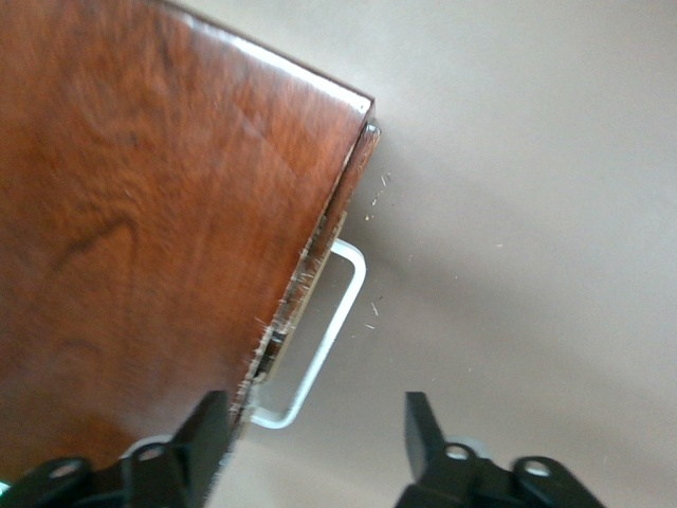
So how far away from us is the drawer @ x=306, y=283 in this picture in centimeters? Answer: 25.4 cm
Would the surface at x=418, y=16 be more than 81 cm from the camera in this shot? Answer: Nope
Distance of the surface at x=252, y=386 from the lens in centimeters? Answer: 26.9 cm
